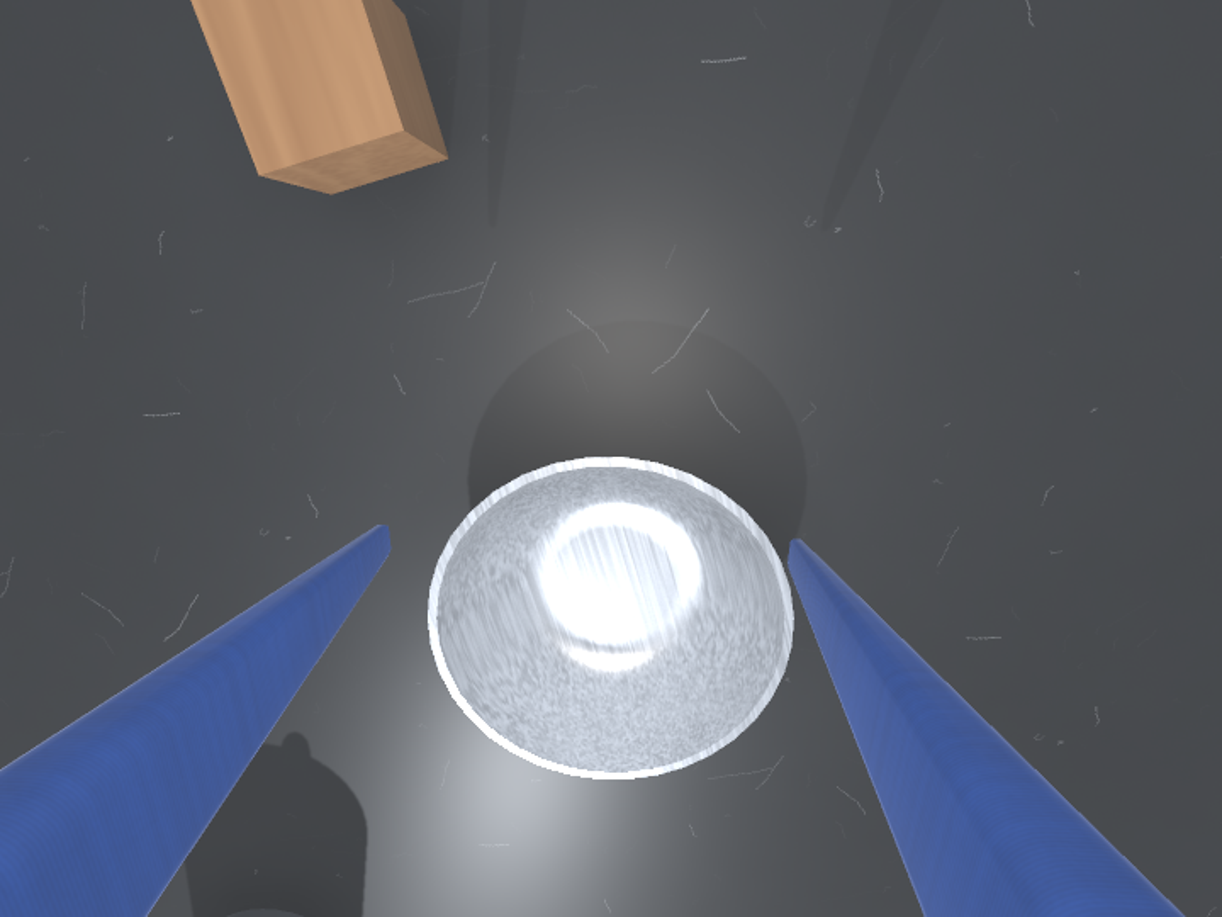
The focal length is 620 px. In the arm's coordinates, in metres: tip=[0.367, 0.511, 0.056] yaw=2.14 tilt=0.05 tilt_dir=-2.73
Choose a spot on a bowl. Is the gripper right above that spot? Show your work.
Bowl: pixel (610, 618)
Where the gripper would land: (598, 474)
Gap right in the image ≈ 0.005 m
Gap up in the image ≈ -0.063 m
Image right, in the arm's axes = (cos(yaw), sin(yaw)) = (cos(2.14), sin(2.14)) = (-0.539, 0.842)
Image up, in the arm's axes = (-sin(yaw), cos(yaw)) = (-0.842, -0.539)
Move = gap right · image right + gap up · image up = 0.005 · (-0.539, 0.842) + (-0.063) · (-0.842, -0.539) = (0.050, 0.038) m
Target = tip + move = (0.367, 0.511) + (0.050, 0.038) = (0.417, 0.549) m
Length of the move = √(0.050² + 0.038²) = 0.063 m
Lined up (within 0.02 m)? 0.063 ≥ 0.02, so no
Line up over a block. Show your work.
Block: pixel (323, 89)
Where the gripper would land: (598, 474)
Gap right in the image ≈ -0.069 m
Gap up in the image ≈ 0.107 m
Image right, in the arm's axes = (cos(yaw), sin(yaw)) = (cos(2.14), sin(2.14)) = (-0.539, 0.842)
Image up, in the arm's axes = (-sin(yaw), cos(yaw)) = (-0.842, -0.539)
Move = gap right · image right + gap up · image up = -0.069 · (-0.539, 0.842) + 0.107 · (-0.842, -0.539) = (-0.053, -0.116) m
Target = tip + move = (0.367, 0.511) + (-0.053, -0.116) = (0.314, 0.395) m
Length of the move = √((-0.053)² + (-0.116)²) = 0.128 m
Lined up before the move (within 0.02 m)? 0.128 ≥ 0.02, so no
